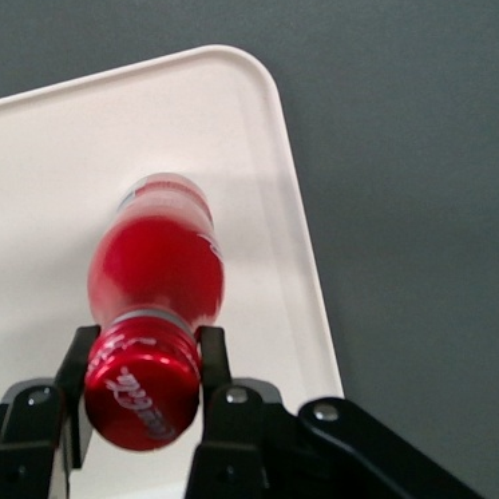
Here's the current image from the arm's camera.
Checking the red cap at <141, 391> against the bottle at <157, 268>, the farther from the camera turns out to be the bottle.
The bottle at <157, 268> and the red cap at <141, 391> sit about 2.0 in from each other.
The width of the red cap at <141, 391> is 1.0 in.
